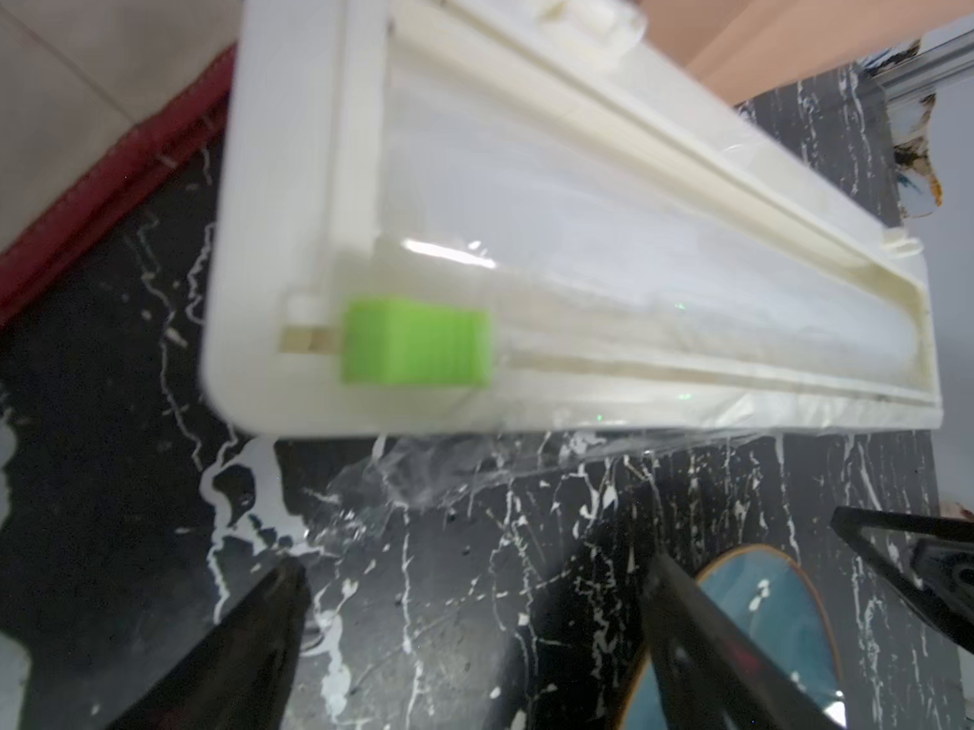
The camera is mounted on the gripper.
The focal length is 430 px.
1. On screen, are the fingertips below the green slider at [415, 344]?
Yes.
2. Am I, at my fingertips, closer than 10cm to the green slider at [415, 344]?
Yes.
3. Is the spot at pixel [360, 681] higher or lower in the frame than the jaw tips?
Lower.
